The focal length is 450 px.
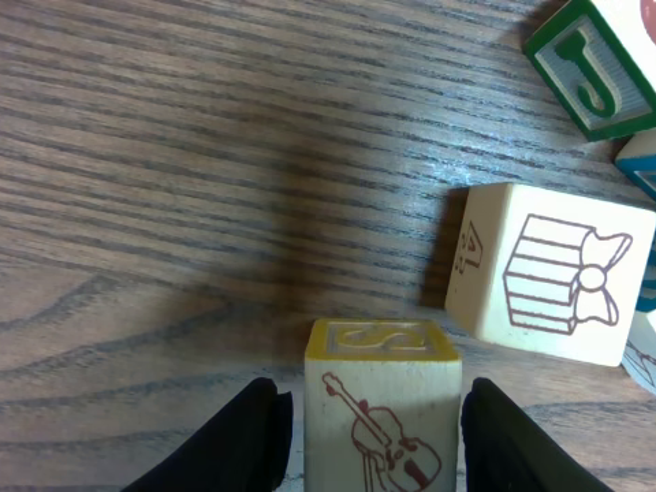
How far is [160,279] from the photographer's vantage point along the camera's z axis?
0.114 meters

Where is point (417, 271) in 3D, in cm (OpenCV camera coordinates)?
(2.3, 0.6, 11.0)

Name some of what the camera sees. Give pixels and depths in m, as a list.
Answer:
- violin cube (381, 376): 0.081 m

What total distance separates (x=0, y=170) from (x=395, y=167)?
97 millimetres

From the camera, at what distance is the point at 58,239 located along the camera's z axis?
11.5 centimetres

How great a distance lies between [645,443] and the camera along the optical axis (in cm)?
11.1

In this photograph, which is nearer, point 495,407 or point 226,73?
point 495,407

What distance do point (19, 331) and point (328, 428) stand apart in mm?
87

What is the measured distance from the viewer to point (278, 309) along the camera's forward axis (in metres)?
0.113

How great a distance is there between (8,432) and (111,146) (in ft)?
0.258

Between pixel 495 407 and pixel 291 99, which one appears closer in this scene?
pixel 495 407

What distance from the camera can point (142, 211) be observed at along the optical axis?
0.370 feet

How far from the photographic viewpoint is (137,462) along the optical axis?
119 millimetres

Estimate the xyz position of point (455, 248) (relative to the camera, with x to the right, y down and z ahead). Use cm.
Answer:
(3.2, 0.0, 10.9)

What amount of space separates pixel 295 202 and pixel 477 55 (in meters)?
0.057

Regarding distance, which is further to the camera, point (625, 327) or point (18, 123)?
point (18, 123)

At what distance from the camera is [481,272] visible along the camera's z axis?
0.083m

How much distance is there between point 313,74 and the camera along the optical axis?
10.7 cm
